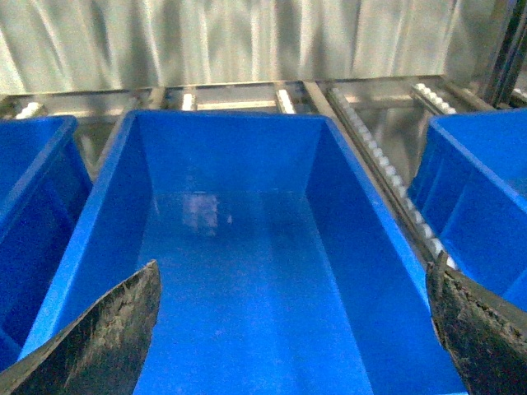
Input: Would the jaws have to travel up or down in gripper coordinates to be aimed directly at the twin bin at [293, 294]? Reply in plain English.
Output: Move the gripper down.
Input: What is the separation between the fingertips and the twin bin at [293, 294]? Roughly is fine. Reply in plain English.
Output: That's about 16 inches.
